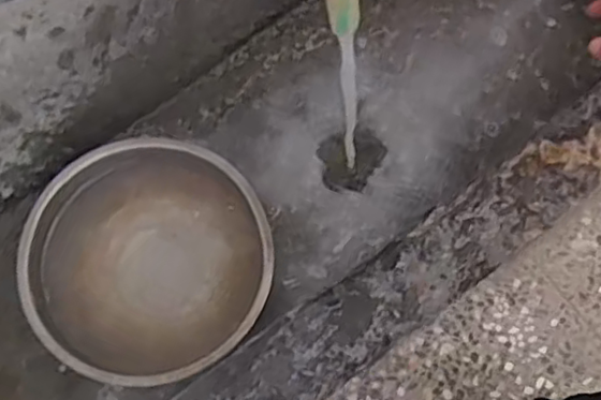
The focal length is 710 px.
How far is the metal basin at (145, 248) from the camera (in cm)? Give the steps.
Edges: (15, 264), (275, 264)
True size ≈ 26.6 cm
Apparent size = 275 - 15 = 260 px
Depth = focal length * true size / apparent size = 710 * 26.6 / 260 = 72.6 cm
